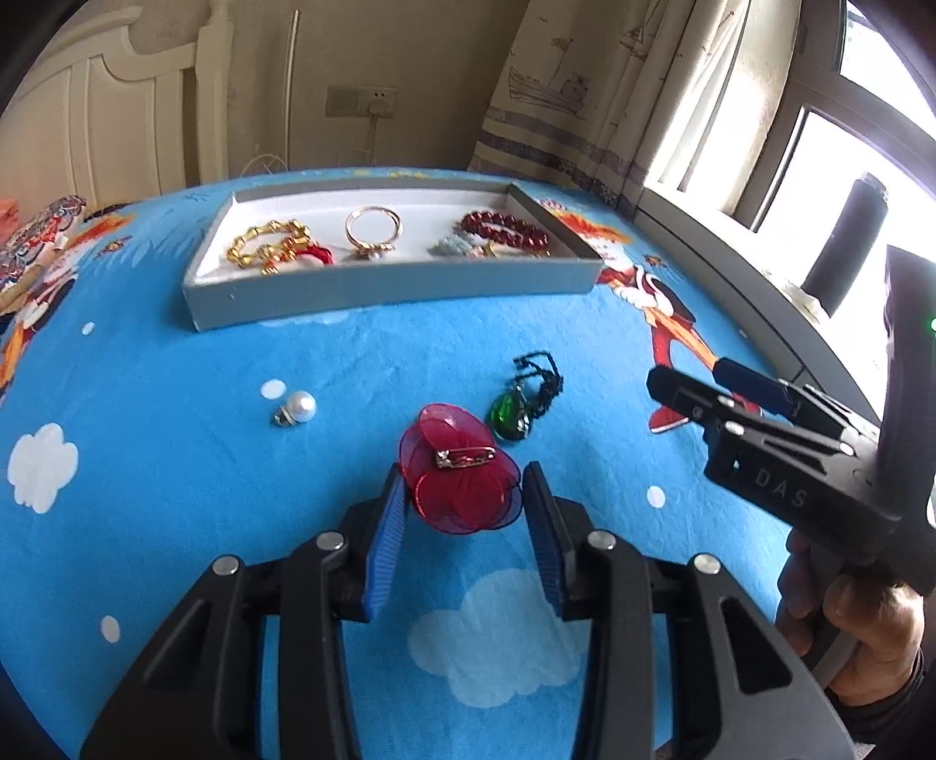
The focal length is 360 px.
Operator: Which way does the green pendant need to move relative to the camera to reach the red flower brooch, farther or closer?
Robot: closer
Operator: To get the green pendant over to the jewelry tray at pixel (222,294), would it have to go right or left in the image?
Robot: left
Operator: Which side of the red flower brooch is the jewelry tray at pixel (222,294) on in the image, left or right?
Robot: left
Operator: In comparison with the small silvery pearl earring, is the red flower brooch positioned left or right in the photo?
Robot: right
Operator: If someone slid the green pendant over to the jewelry tray at pixel (222,294), would it travel up or down in the frame?
Robot: up
